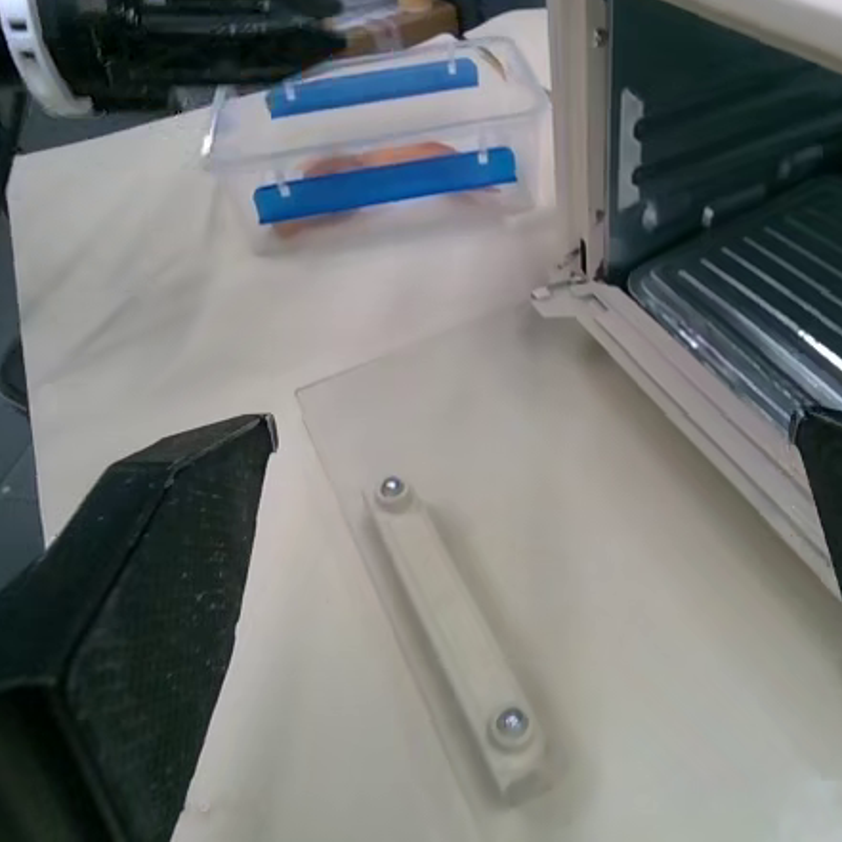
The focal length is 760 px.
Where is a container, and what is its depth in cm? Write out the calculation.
Pixel: (314, 165)
Edge pixels: (208, 167), (539, 122)
Apparent span = sqrt((539 - 208)^2 + (167 - 122)^2) = 334 px
True span: about 18.5 cm
Distance from the camera = focal length * true span / apparent span = 760 * 18.5 / 334 = 42.1 cm
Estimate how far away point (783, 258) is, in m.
0.346
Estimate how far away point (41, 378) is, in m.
0.394
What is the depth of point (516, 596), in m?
0.287
